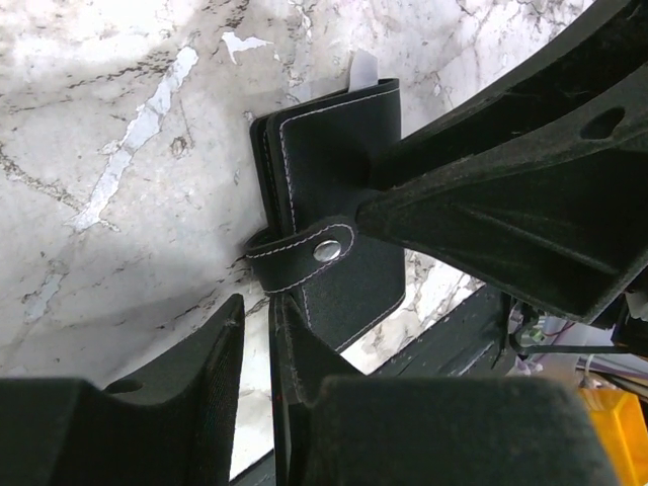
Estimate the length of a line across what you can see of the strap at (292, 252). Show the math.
Real size ≈ 3.8 cm
Opposite edges: (253, 269), (354, 226)
Size in the image = sqrt((354 - 253)^2 + (269 - 226)^2) = 110 px
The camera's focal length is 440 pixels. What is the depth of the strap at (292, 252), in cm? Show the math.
Depth = focal length * real size / size in the image = 440 * 3.8 / 110 = 15.2 cm
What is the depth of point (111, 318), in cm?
13.5
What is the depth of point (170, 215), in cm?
14.0
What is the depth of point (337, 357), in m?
0.091
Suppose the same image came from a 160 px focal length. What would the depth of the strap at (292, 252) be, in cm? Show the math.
Depth = focal length * real size / size in the image = 160 * 3.8 / 110 = 5.5 cm
